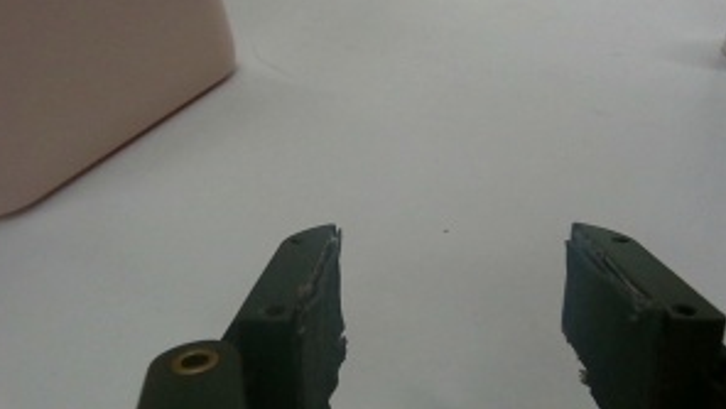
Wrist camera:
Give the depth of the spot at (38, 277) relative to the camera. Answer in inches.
7.7 in
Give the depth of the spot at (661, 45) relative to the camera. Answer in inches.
10.3 in
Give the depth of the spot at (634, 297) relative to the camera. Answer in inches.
2.8 in
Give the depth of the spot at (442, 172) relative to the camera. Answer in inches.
8.3 in
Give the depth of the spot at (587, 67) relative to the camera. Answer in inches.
10.0 in
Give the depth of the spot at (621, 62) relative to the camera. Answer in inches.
10.0 in
